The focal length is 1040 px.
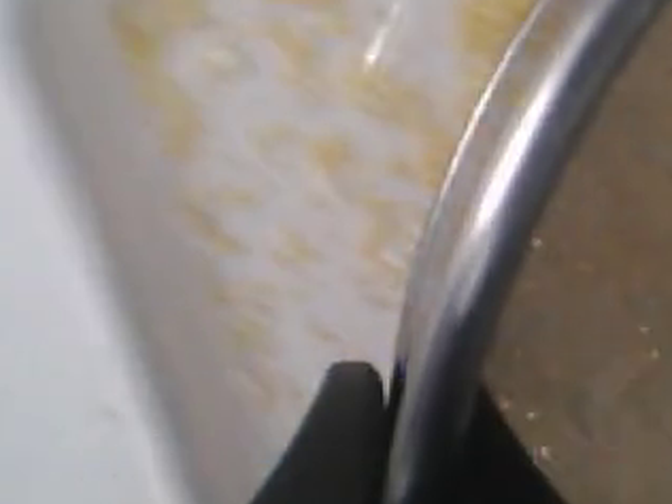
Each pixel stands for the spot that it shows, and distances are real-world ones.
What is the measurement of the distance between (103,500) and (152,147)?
0.217 ft

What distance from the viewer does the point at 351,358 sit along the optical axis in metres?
0.191

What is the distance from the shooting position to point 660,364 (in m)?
0.127

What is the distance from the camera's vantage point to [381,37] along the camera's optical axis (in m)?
0.174

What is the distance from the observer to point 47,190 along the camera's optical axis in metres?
0.180

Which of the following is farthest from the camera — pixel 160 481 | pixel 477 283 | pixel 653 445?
pixel 160 481

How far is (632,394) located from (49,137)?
10.4 cm

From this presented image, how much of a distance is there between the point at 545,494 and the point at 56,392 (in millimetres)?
122

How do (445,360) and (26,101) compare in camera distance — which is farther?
(26,101)

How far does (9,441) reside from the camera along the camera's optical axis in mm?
192

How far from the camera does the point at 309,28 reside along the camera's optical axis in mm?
173

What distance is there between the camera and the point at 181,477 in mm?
192

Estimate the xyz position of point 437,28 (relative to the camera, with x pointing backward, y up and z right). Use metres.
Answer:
(-0.174, 0.038, 0.017)

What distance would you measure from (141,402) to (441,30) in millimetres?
85

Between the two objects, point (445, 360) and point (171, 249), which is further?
point (171, 249)

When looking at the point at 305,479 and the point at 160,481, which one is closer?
the point at 305,479

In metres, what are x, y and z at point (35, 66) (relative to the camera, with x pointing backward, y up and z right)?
(-0.171, 0.030, -0.049)

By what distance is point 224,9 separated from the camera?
17.2 centimetres

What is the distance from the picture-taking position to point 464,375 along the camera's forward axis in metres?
0.089

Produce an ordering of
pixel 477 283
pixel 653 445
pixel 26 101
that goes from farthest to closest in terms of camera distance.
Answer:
pixel 26 101 → pixel 653 445 → pixel 477 283

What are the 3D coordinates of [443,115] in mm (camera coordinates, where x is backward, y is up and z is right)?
(-179, 24, 19)

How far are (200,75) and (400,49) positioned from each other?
34mm

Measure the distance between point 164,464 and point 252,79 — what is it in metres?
0.072
